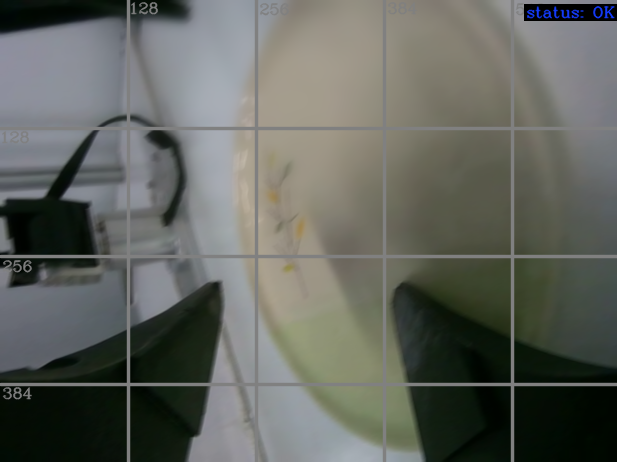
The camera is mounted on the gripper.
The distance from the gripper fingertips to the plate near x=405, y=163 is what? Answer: 2.4 inches.
